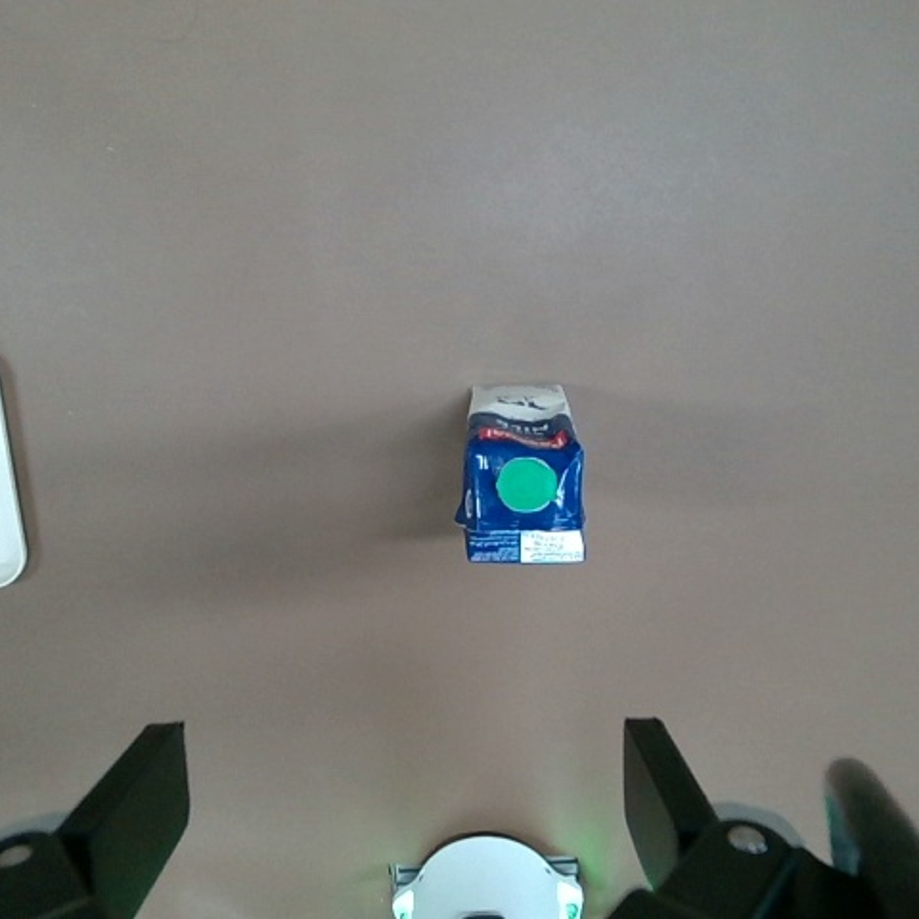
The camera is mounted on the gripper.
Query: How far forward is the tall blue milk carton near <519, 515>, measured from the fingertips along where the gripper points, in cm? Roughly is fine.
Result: I'd say 27cm.
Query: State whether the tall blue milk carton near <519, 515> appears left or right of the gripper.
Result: That's right.
